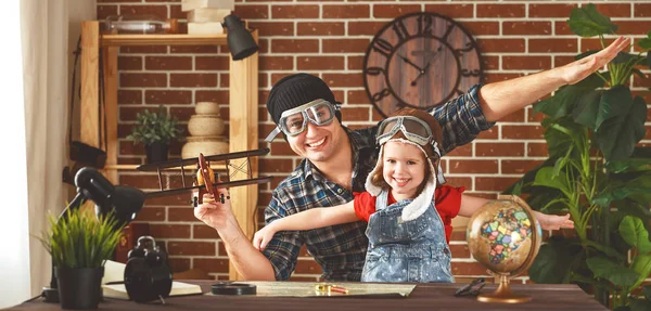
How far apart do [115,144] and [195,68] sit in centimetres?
53

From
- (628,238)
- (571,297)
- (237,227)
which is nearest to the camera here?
(571,297)

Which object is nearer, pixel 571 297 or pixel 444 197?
pixel 571 297

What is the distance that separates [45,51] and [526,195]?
2305 mm

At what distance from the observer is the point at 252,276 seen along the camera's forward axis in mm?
2740

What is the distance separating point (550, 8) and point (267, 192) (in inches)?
63.3

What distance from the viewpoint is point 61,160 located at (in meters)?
4.00

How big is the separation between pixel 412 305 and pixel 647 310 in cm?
246

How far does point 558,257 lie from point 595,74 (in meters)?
0.83

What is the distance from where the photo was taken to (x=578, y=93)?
4.07 meters

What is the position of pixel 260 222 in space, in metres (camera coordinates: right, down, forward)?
(-0.31, 0.32, 4.48)

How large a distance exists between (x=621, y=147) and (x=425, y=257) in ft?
5.48

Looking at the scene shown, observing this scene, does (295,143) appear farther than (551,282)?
No

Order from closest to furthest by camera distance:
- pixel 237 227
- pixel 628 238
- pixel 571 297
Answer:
1. pixel 571 297
2. pixel 237 227
3. pixel 628 238

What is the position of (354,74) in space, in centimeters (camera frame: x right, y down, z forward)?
(14, -39, 445)

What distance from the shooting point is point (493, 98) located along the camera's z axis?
2855 mm

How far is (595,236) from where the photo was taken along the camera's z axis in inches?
165

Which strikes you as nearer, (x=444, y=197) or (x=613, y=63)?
(x=444, y=197)

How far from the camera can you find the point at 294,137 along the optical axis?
2.84m

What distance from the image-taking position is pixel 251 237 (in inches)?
164

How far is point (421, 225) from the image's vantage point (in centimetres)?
259

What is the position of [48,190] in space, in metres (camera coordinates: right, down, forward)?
(-1.15, 0.14, 3.86)

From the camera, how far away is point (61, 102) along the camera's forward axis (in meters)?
3.94
